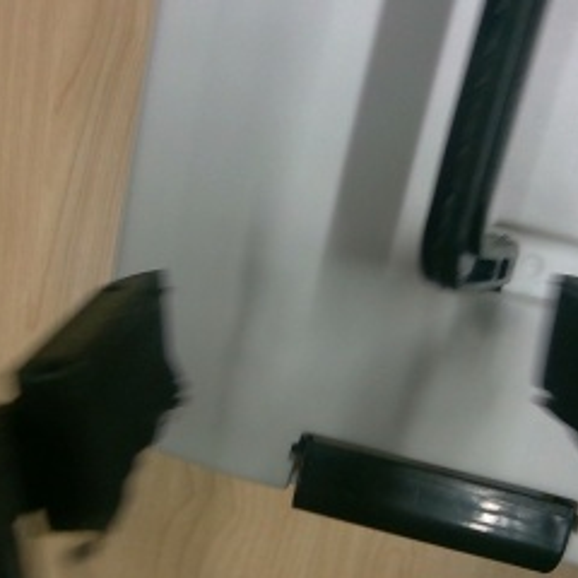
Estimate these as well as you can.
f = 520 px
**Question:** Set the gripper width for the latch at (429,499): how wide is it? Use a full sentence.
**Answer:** From the image, the width of the latch at (429,499) is estimated at 0.019 m.

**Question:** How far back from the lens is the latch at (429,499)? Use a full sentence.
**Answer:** From the lens, the latch at (429,499) is about 0.126 m away.

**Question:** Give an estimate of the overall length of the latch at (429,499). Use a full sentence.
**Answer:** The span of the latch at (429,499) along its longest direction is 0.069 m.

